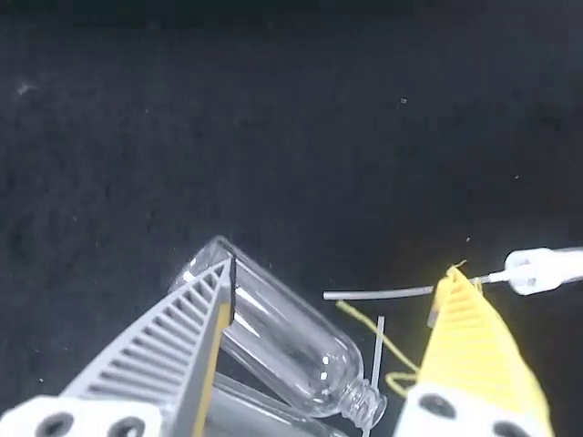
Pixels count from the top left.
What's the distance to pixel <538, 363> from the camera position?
approximately 21.7 cm
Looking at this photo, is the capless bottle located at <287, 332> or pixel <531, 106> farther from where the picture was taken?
pixel <531, 106>
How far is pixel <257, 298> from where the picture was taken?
approximately 19.2 cm
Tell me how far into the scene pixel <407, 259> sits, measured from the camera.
approximately 23.3 cm
